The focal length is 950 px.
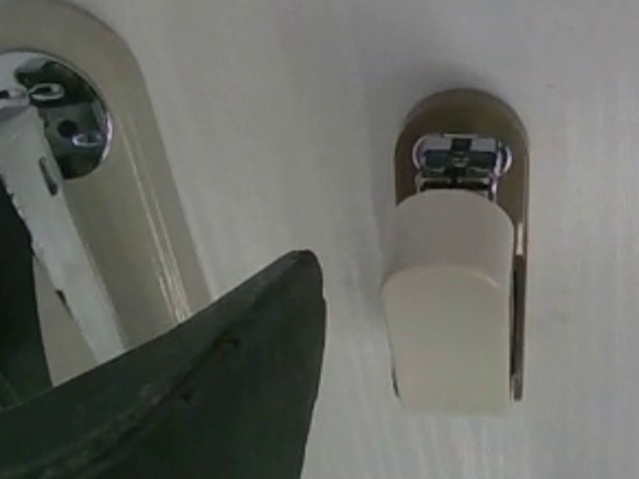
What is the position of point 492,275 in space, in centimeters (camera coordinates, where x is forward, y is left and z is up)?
(15.9, -2.9, -0.6)

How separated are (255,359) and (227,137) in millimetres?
97

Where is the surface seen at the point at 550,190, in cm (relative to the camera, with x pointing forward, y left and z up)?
(19.9, -4.9, 1.0)

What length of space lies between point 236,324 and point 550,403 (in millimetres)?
135

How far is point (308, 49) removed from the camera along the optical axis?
0.634 feet

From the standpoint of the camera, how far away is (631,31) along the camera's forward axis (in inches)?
6.95

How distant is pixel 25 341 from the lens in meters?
0.171

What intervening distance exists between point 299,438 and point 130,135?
0.090 meters

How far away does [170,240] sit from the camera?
0.218 m

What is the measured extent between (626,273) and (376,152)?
62 mm

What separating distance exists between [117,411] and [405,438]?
0.160m

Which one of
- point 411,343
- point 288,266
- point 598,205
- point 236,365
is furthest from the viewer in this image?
point 598,205

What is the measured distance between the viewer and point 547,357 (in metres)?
0.223

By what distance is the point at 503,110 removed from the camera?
7.46 inches

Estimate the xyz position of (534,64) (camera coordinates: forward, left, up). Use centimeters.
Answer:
(18.4, -4.3, 3.5)

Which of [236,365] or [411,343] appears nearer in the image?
[236,365]

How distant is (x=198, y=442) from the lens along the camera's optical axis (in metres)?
0.101

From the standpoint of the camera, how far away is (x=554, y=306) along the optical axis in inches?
8.44

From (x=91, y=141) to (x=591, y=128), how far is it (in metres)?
0.101

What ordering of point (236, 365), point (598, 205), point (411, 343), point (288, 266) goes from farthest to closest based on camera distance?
point (598, 205)
point (411, 343)
point (288, 266)
point (236, 365)

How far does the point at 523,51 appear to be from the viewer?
18.3cm

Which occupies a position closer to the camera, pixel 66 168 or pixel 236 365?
pixel 236 365

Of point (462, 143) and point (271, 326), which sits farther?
point (462, 143)
